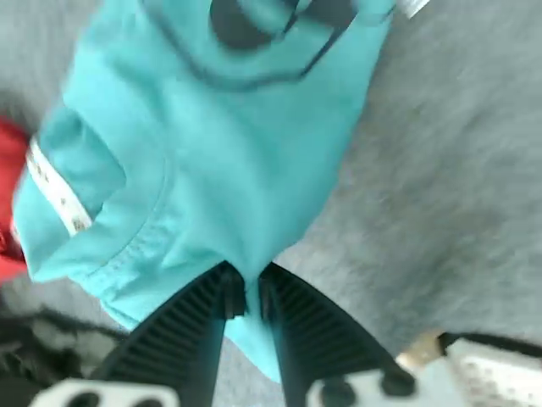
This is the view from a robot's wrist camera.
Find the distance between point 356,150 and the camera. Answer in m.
0.21 m or so.

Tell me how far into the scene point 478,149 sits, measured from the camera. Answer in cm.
That's 20 cm.

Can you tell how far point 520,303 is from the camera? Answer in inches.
Approximately 9 in.

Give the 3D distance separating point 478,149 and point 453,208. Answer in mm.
approx 33 mm

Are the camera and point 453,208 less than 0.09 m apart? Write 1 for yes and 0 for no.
0

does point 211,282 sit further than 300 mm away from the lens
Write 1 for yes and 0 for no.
0

